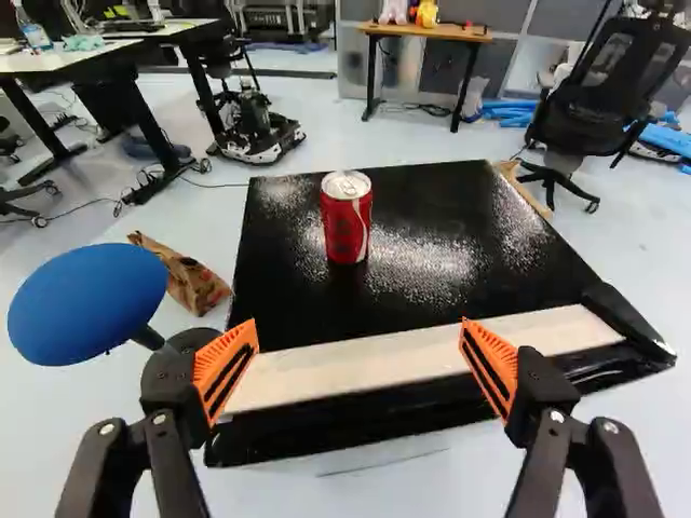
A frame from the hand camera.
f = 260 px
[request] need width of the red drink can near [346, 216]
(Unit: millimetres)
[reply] approx. 56 millimetres
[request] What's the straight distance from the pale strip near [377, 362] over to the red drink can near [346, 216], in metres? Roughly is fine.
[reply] approx. 0.16 metres
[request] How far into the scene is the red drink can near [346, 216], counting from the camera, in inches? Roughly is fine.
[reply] approx. 11 inches
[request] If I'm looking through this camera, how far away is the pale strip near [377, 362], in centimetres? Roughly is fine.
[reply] approx. 26 centimetres
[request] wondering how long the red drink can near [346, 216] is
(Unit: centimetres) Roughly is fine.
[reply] approx. 12 centimetres
